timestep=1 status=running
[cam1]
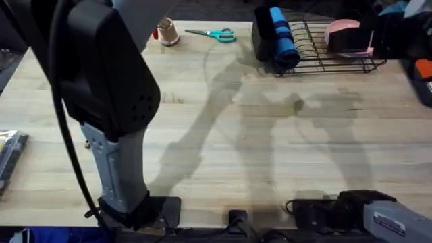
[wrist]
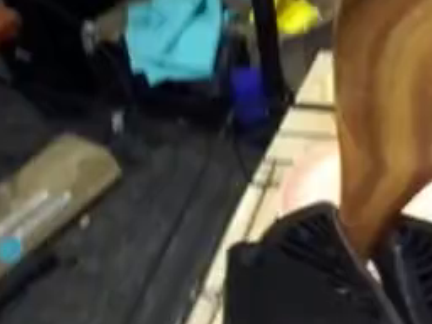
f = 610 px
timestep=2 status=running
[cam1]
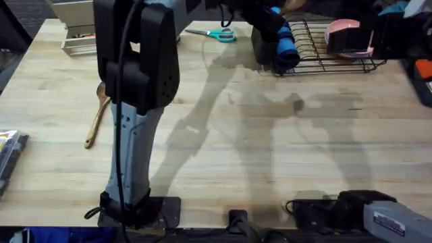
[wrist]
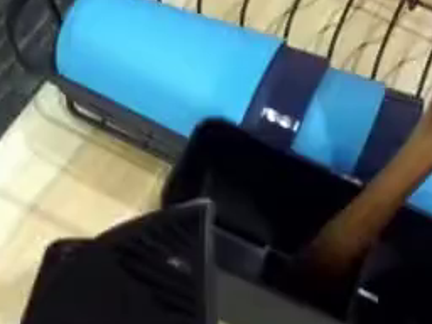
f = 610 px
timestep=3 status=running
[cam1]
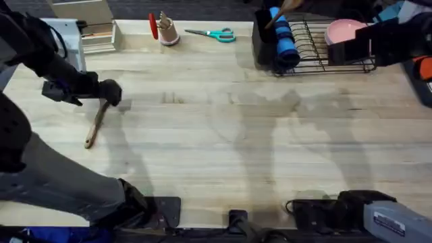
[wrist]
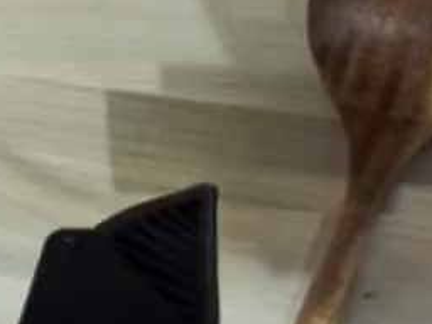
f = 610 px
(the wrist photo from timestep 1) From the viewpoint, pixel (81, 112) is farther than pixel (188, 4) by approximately 33 cm.
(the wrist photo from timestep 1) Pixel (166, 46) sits 197 cm from the camera.
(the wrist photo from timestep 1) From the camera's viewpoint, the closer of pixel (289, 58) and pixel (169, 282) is pixel (169, 282).
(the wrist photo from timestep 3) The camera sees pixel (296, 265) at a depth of 25 cm.
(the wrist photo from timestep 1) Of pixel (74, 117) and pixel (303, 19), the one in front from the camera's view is pixel (303, 19).
